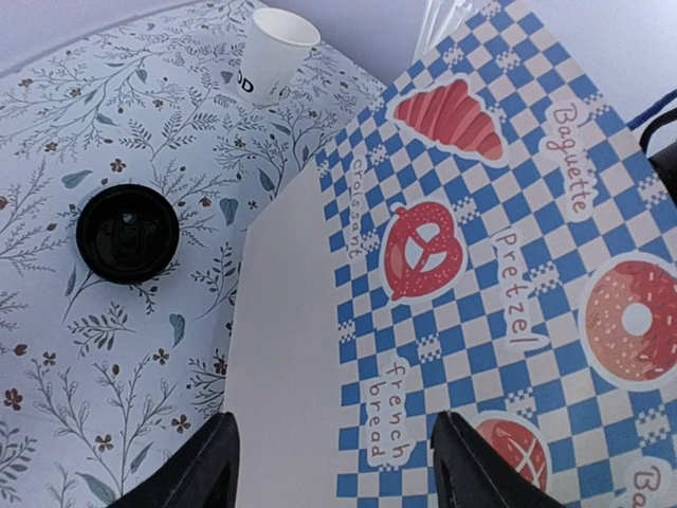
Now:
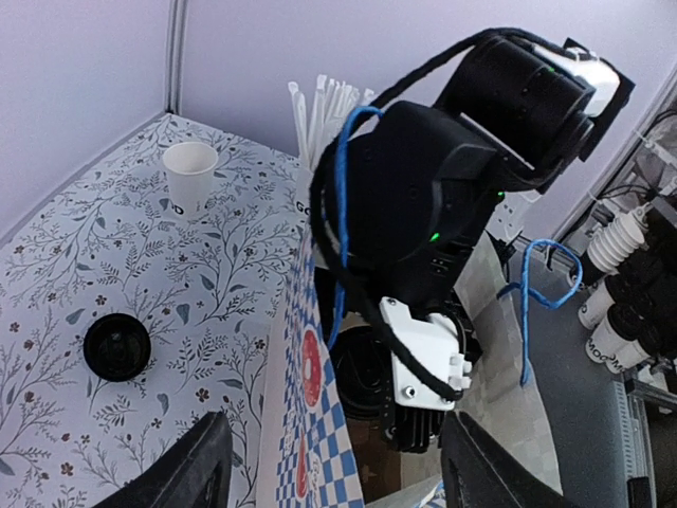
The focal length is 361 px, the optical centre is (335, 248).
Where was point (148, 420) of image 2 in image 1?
[150, 350]
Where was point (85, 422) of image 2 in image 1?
[54, 333]
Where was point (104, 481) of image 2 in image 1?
[66, 428]
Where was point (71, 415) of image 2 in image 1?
[35, 318]
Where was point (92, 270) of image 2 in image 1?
[116, 126]
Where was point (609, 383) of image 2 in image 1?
hidden
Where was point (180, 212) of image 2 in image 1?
[248, 89]
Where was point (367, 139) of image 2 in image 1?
moved
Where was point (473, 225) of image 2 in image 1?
moved
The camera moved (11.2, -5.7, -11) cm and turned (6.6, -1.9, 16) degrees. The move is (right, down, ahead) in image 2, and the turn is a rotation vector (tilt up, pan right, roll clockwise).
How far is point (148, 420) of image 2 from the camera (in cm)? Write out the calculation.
Same point in image 1: (150, 350)
Lens distortion: too large to triangulate
Depth ≈ 35.1 cm
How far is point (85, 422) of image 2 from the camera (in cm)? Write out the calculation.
Same point in image 1: (54, 333)
Lens distortion: too large to triangulate
Depth ≈ 31.9 cm
